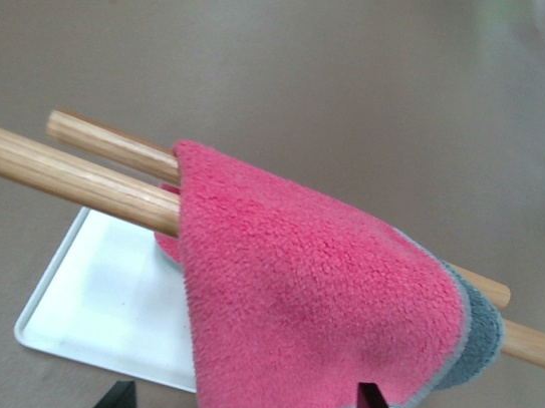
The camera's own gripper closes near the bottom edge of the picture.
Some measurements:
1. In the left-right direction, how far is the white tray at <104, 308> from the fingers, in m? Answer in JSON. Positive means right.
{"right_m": -0.089}
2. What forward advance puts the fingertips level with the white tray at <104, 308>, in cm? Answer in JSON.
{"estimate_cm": 6.8}
